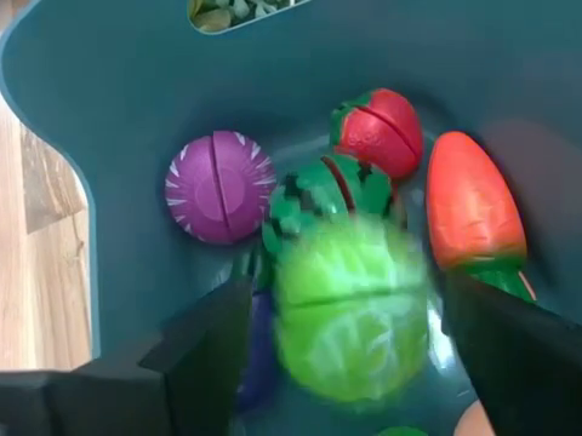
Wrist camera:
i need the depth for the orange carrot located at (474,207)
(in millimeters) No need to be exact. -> Approx. 157 mm.
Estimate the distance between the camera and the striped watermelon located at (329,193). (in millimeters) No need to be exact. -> Approx. 149 mm.
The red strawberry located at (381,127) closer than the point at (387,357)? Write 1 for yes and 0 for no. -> 0
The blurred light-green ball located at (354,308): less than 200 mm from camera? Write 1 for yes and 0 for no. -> 1
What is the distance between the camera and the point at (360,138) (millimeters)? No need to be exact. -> Approx. 180 mm.
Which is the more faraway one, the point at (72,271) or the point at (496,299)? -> The point at (72,271).
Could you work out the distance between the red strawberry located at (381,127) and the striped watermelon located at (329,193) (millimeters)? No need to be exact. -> Approx. 52 mm.
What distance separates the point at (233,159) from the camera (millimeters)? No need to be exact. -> Approx. 186 mm.
